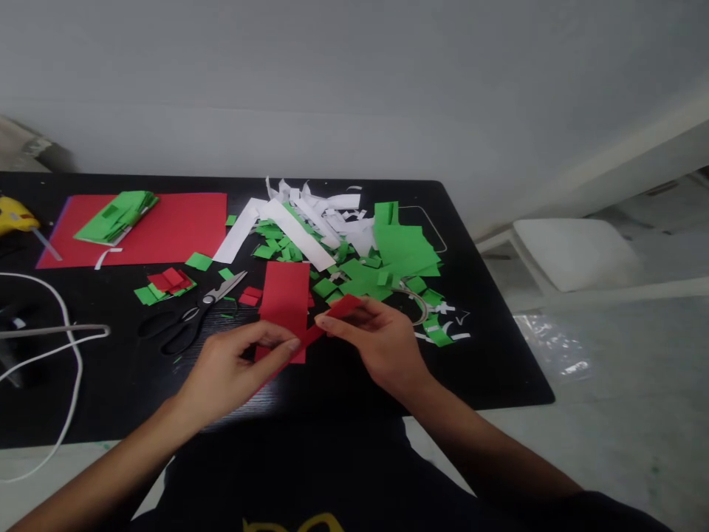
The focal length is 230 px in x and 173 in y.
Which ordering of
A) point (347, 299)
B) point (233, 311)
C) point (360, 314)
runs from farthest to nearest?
1. point (233, 311)
2. point (360, 314)
3. point (347, 299)

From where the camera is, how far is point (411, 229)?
1.633 ft

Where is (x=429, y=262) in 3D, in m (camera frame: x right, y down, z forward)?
(0.133, -0.008, 0.475)

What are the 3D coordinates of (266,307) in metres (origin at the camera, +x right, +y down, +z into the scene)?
(-0.137, 0.087, 0.348)

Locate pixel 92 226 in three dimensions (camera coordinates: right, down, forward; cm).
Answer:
(-45.1, -9.1, 31.8)

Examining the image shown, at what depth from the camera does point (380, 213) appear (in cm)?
47.3

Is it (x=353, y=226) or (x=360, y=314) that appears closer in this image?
(x=360, y=314)

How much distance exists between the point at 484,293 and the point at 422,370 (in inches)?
11.65

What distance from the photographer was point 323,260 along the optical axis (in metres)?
0.41

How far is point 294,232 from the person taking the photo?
0.42 m

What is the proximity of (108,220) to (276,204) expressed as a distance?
300 millimetres

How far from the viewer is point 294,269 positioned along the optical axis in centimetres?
38.5

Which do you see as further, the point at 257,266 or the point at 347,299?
the point at 257,266

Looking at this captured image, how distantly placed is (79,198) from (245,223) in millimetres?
342

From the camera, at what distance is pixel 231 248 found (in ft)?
1.28

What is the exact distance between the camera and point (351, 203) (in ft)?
1.66

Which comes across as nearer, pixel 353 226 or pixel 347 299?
pixel 347 299

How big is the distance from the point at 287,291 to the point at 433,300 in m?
0.26

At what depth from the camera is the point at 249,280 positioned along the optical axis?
1.223 feet

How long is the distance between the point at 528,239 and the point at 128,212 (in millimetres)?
1267

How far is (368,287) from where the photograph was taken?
419mm

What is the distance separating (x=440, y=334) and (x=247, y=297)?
1.059 feet

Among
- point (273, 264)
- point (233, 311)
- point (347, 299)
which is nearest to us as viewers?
point (347, 299)
